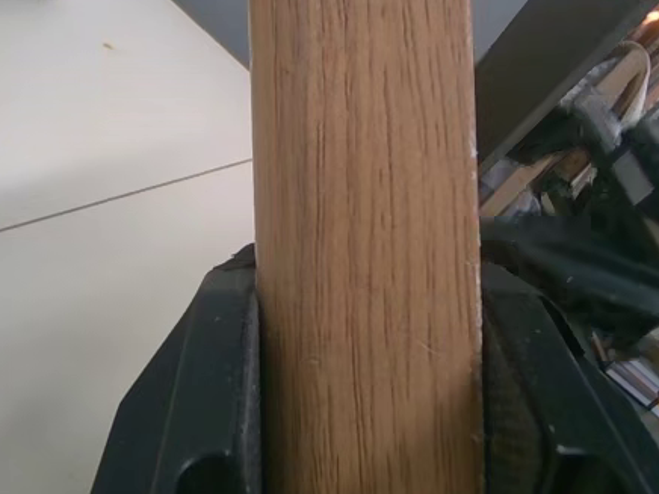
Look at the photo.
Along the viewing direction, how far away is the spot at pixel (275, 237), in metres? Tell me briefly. Estimated at 0.077 m.
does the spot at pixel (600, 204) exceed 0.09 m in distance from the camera yep
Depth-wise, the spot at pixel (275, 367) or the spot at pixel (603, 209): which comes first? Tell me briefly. That's the spot at pixel (275, 367).
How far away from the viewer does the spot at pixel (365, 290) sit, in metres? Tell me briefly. 0.073 m.
